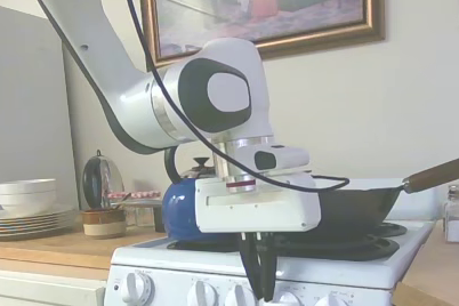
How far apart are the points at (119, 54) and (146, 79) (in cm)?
5.5
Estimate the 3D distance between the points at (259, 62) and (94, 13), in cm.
20.6
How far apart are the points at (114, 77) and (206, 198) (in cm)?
20.5
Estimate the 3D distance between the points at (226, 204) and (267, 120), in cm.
12.9
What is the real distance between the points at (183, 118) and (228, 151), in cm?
9.6
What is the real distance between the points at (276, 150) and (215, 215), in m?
0.143
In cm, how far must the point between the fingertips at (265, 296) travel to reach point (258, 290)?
1.5
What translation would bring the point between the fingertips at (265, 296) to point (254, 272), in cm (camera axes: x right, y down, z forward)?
-1.6, -3.5, -0.9
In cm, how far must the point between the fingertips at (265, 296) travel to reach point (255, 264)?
5.0
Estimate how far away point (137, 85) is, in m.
0.541
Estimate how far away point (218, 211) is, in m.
0.645
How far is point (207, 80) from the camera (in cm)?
49.4
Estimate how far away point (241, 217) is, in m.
0.619
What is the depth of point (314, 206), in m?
0.565
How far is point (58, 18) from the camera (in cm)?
49.1
